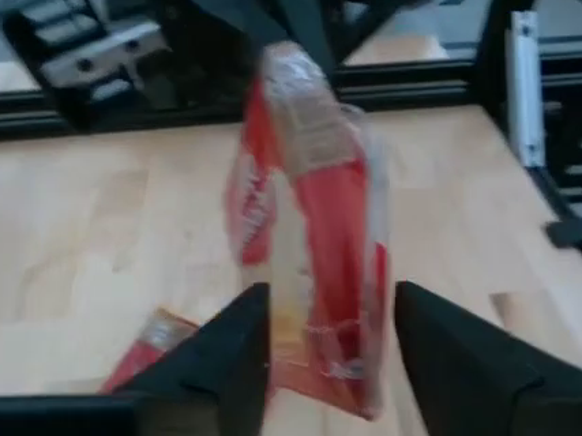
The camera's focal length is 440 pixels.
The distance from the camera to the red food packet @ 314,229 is 11 centimeters.
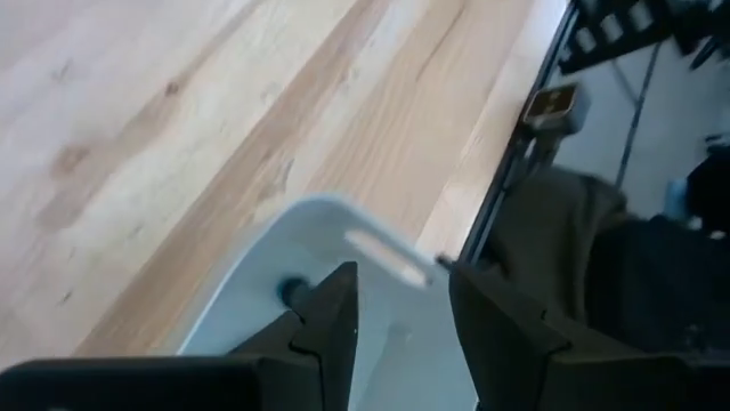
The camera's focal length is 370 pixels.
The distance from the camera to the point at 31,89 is 16 centimeters.
